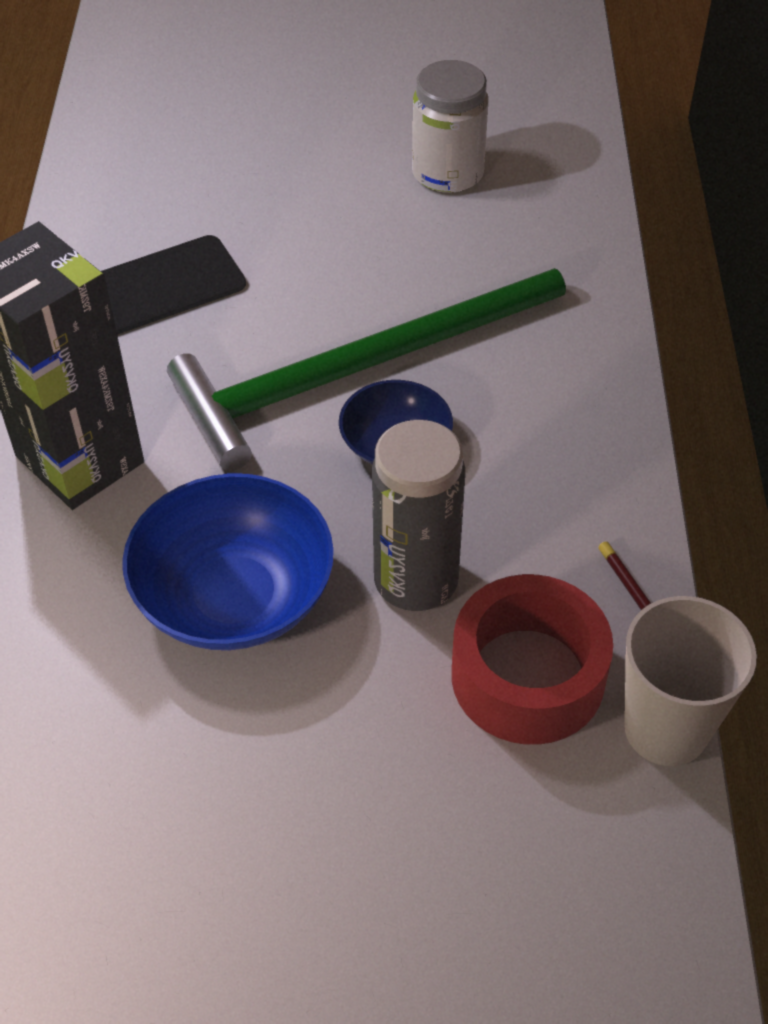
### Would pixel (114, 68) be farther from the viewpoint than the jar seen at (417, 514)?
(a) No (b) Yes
b

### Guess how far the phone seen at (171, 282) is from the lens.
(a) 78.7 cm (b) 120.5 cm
b

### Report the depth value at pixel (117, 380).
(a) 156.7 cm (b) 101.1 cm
b

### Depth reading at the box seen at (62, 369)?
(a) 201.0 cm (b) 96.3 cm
b

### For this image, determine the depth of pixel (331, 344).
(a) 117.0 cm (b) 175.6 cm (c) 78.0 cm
a

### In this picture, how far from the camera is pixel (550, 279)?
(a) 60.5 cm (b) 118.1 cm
b

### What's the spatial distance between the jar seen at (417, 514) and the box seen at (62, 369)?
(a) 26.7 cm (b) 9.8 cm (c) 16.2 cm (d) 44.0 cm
a

